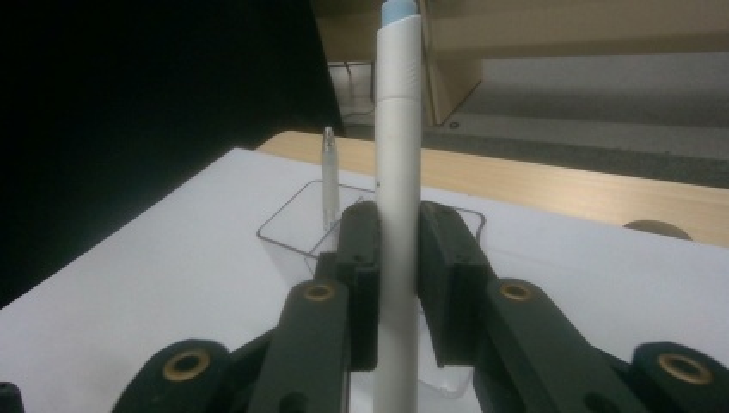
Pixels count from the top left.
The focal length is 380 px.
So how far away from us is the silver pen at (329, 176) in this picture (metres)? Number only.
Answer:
0.255
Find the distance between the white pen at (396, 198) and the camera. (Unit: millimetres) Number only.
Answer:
89
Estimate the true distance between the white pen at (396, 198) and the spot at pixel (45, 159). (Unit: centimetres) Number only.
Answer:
107.5
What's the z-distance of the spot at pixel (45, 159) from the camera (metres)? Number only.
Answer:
0.857
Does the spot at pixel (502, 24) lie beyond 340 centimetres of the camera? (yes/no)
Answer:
No
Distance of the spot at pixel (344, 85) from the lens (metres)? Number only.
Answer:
2.564
